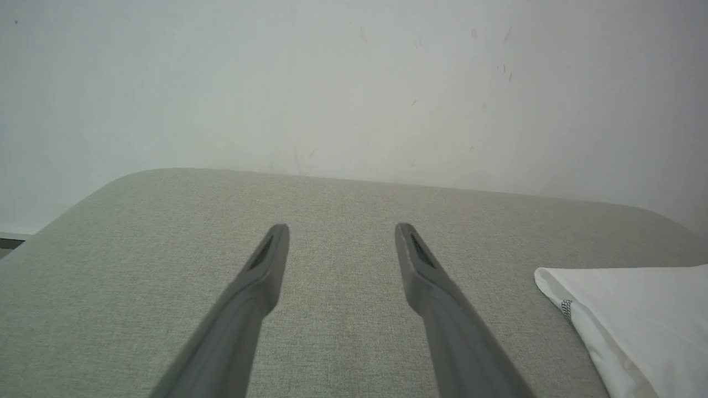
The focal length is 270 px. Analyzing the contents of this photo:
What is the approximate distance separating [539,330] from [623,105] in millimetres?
626

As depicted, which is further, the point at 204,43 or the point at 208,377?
the point at 204,43

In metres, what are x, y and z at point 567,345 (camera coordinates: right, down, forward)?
(0.183, 0.130, 0.222)

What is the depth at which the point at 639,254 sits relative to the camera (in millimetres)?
337

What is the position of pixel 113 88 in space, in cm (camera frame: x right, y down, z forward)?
(-46.9, -20.4, 51.8)

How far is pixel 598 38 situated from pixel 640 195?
0.475m

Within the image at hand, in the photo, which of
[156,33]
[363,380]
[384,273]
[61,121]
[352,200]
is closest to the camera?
[363,380]

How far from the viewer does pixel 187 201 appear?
0.368m

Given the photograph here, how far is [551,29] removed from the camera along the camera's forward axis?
0.486m

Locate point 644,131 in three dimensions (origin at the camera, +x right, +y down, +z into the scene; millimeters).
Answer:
(682, -140, 599)

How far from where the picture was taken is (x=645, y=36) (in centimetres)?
49.1

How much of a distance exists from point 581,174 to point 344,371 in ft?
2.479

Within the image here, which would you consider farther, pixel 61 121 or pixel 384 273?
pixel 61 121

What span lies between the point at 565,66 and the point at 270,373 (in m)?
0.695

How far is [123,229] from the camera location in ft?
1.006

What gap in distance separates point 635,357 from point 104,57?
853mm

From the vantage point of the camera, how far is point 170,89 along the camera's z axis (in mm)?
525

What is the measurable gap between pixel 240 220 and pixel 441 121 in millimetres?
447

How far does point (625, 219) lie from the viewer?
1.414 feet

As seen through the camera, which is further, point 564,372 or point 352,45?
point 352,45

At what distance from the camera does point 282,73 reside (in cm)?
51.6

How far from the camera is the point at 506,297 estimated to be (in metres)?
0.258

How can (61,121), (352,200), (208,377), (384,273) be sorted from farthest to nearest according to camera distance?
(61,121), (352,200), (384,273), (208,377)
